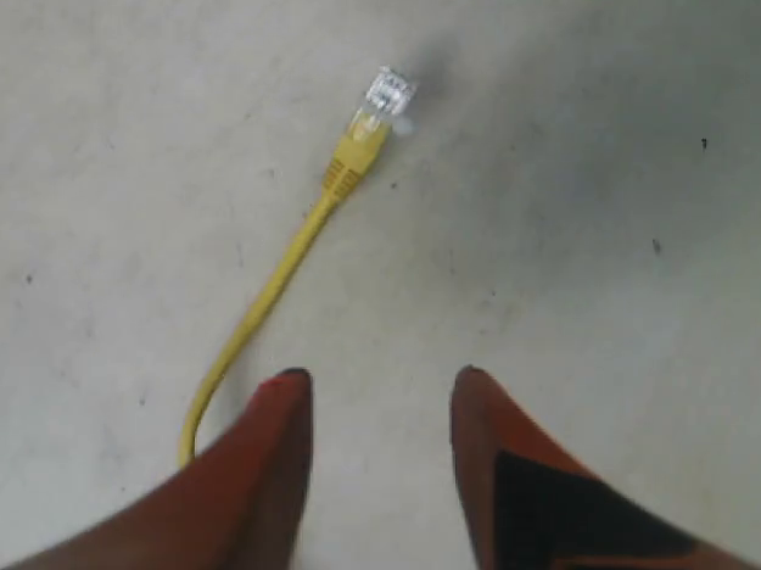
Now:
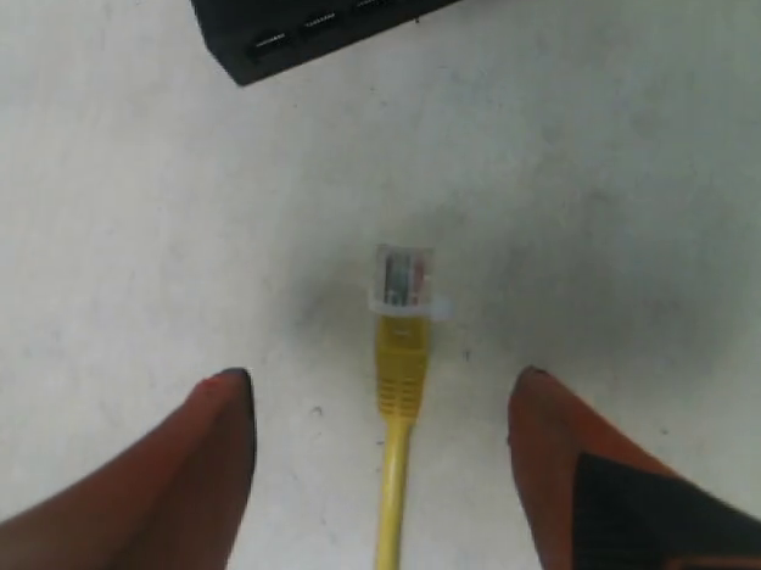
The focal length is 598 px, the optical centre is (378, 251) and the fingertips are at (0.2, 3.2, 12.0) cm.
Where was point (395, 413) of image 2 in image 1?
[330, 190]
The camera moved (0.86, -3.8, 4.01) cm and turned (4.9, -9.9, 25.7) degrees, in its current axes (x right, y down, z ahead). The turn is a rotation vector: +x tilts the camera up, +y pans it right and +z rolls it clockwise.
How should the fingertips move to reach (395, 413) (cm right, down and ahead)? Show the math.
Match in image 1: (330, 190)
Lens distortion: small
Without the rotation = (330, 190) rotated by (-4.9, 9.9, -25.7) degrees = (420, 244)
Parallax in y = 244 - 413 = -169 px
Pixels from centre = 244 - 251 = -7 px
Depth = (focal length * move down - pixels from centre * move ahead) / parallax = (598 * (-3.8) - (-7) * 4.01) / (-169) = (-2272.4 - (-28.07)) / (-169) = -2244.33 / (-169) = 13.3 cm
Right of the camera = (x - centre x) * depth / focal length = (395 - 378) * 13.3 / 598 = 0.4 cm
Down from the camera = (y - centre y) * depth / focal length = (413 - 251) * 13.3 / 598 = 3.6 cm
From the fingertips = (right, down, depth) - fingertips = (0.4, 3.6, 13.3) - (0.2, 3.2, 12.0) = (0.2, 0.4, 1.3) cm
Between the fingers? maybe
